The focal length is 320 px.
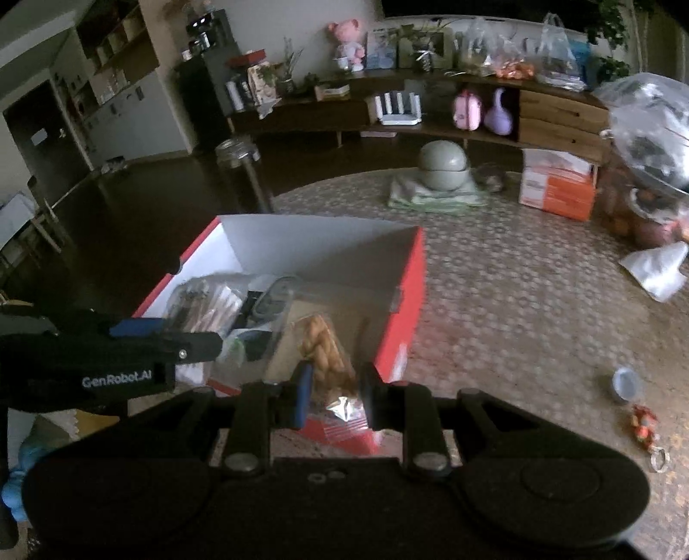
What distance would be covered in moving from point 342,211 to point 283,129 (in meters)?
1.80

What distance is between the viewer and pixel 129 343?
115 mm

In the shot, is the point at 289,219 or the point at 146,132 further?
the point at 146,132

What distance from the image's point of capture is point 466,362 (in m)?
0.32

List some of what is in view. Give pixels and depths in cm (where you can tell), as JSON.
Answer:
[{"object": "swab bag", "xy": [207, 306], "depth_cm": 20.6}, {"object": "twisted pastry", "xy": [323, 345], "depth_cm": 14.7}, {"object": "keyring charm", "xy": [644, 427]}, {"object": "small cup", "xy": [627, 384]}, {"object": "glass jar", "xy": [239, 172]}]

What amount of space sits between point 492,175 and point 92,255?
2.59 metres

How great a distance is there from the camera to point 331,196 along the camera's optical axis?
0.59m

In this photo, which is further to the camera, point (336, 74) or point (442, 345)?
point (336, 74)

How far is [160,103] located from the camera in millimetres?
2234

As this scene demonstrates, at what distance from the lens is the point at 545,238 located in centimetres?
41.2

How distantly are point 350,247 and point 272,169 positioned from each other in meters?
1.80

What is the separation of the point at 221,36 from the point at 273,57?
19.32 inches

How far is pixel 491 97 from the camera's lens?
4.224ft

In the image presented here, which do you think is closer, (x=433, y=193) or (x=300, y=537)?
(x=300, y=537)

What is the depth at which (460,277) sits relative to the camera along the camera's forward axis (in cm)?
39.6

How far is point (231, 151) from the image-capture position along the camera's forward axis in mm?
430

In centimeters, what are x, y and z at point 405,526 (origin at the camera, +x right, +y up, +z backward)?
(1.1, -3.6, -4.0)

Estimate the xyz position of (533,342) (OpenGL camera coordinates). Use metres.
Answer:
(0.221, -0.054, -0.310)
